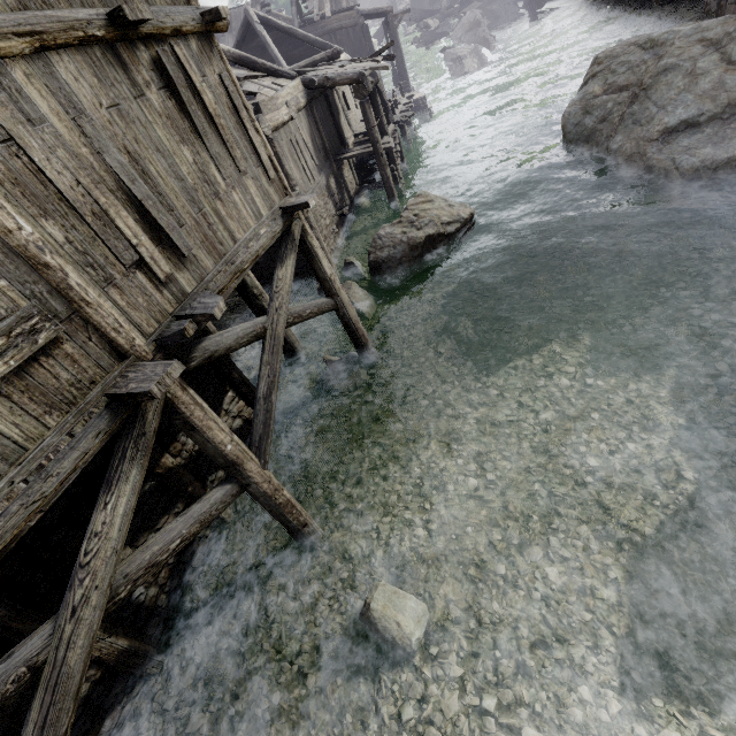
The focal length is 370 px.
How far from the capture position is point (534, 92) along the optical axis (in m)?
23.6

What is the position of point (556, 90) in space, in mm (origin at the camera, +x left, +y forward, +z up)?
(-11400, 22312, 16839)

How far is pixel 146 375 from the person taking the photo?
12.2 ft

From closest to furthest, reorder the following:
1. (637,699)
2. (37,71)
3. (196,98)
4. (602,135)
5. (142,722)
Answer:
(37,71)
(637,699)
(196,98)
(142,722)
(602,135)

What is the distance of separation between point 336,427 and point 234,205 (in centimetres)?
515

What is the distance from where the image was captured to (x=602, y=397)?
23.9 ft

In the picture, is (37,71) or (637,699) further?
(637,699)

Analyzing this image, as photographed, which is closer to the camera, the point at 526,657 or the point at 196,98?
the point at 526,657

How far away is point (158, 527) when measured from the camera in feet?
21.1

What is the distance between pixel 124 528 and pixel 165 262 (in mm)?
2974

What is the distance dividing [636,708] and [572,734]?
2.64 feet

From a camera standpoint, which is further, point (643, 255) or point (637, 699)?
point (643, 255)

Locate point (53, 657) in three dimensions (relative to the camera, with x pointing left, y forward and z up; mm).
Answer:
(2739, 3205, -2519)

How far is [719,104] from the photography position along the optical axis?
10141 mm

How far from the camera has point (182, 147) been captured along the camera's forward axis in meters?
4.92

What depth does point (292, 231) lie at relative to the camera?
7.19 meters

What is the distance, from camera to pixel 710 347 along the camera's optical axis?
7242 millimetres

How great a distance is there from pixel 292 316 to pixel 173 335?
3.02 meters

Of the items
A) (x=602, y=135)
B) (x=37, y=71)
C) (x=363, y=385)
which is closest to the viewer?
(x=37, y=71)

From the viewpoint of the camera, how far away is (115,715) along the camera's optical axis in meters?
5.51

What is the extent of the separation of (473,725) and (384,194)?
1923 cm

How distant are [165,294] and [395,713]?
618cm

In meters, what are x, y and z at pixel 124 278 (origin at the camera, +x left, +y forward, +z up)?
(2.66, 4.03, 0.98)
